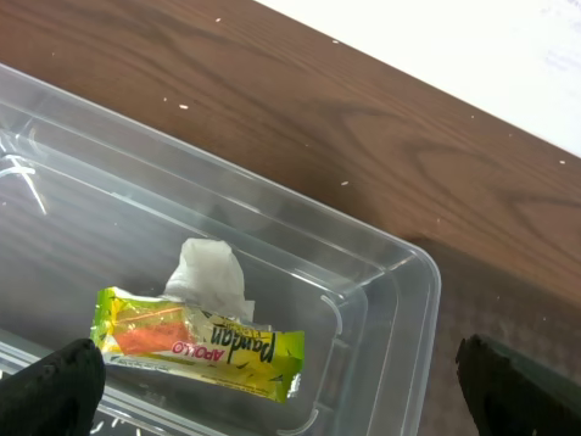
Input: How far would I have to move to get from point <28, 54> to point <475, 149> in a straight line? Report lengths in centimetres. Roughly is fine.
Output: 45 centimeters.
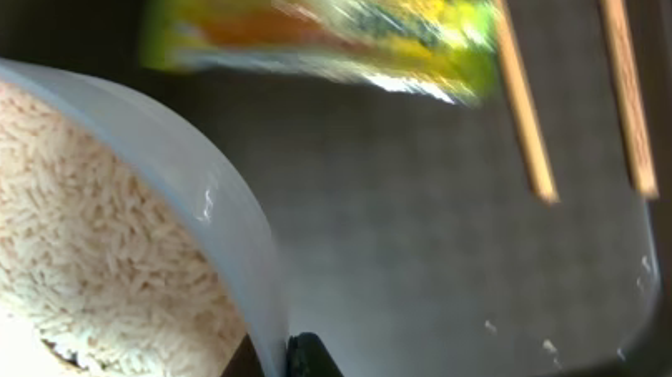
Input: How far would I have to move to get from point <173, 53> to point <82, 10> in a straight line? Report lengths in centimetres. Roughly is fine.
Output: 4 centimeters.
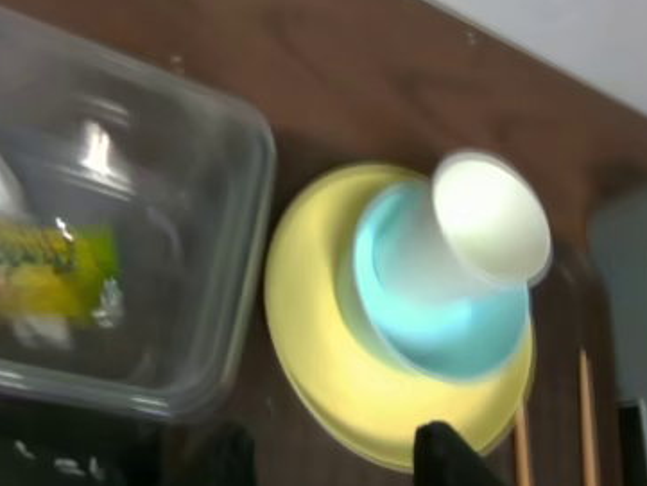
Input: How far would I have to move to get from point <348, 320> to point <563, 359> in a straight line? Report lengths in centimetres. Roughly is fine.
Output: 17 centimeters.
